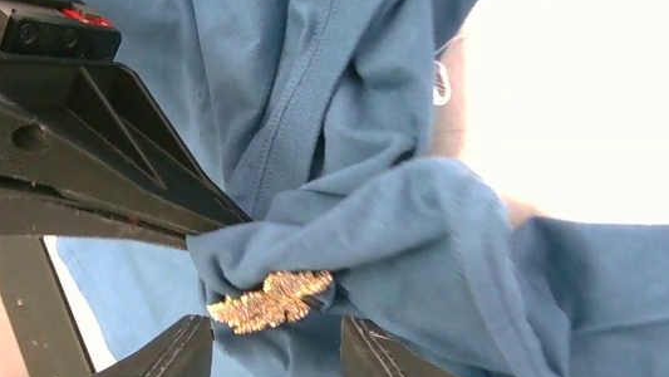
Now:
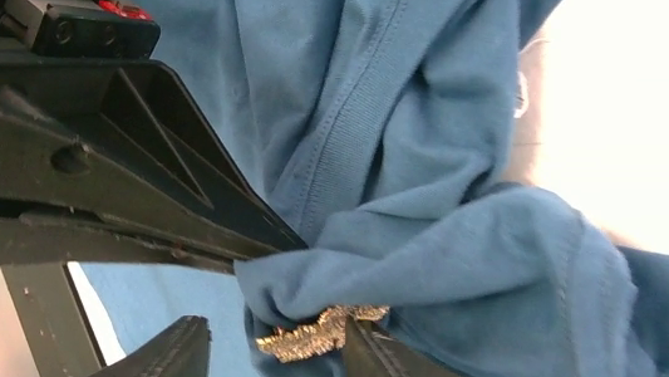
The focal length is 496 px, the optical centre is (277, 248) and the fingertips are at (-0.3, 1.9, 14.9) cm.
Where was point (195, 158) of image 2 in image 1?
[152, 147]
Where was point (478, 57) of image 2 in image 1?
[399, 50]
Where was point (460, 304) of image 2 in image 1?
[383, 262]
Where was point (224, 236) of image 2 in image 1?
[173, 212]
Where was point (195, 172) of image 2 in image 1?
[150, 158]
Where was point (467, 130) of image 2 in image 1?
[395, 116]
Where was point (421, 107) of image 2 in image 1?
[355, 98]
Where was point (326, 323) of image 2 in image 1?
[272, 291]
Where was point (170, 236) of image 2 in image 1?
[125, 212]
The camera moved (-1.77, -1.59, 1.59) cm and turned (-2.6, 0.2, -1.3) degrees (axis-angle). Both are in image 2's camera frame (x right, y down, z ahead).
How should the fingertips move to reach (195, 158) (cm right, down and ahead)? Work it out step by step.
Match in image 1: (152, 147)
Lens distortion: small
With the camera's turn undone = (152, 147) rotated by (2.6, -0.2, 1.3) degrees = (151, 120)
Disparity in x = 151 - 195 = -44 px
Pixels from centre = 151 - 277 = -126 px
Depth = (focal length · move right - pixels from centre · move ahead) / disparity = (496 · (-1.77) - (-126) · 1.59) / (-44) = (-877.92 - (-200.34)) / (-44) = -677.58 / (-44) = 15.4 cm
Right of the camera = (x - centre x) · depth / focal length = (195 - 277) · 15.4 / 496 = -2.5 cm
Down from the camera = (y - centre y) · depth / focal length = (158 - 248) · 15.4 / 496 = -2.8 cm
Offset = (right, down, depth) - fingertips = (-2.5, -2.8, 15.4) - (-0.3, 1.9, 14.9) = (-2.2, -4.7, 0.5) cm
Would the fingertips close on that exact spot? no
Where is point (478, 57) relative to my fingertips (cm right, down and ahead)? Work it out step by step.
Match in image 1: (399, 50)
Lens distortion: small
With the camera's turn undone = (399, 50) rotated by (2.6, -0.2, 1.3) degrees = (404, 26)
Disparity in x = 404 - 478 = -74 px
Pixels from centre = 404 - 277 = 127 px
Depth = (focal length · move right - pixels from centre · move ahead) / disparity = (496 · (-1.77) - 127 · 1.59) / (-74) = (-877.92 - 201.93) / (-74) = -1079.85 / (-74) = 14.6 cm
Right of the camera = (x - centre x) · depth / focal length = (478 - 277) · 14.6 / 496 = 5.9 cm
Down from the camera = (y - centre y) · depth / focal length = (57 - 248) · 14.6 / 496 = -5.6 cm
Offset = (right, down, depth) - fingertips = (5.9, -5.6, 14.6) - (-0.3, 1.9, 14.9) = (6.2, -7.5, -0.3) cm
Would the fingertips close on that exact spot? no
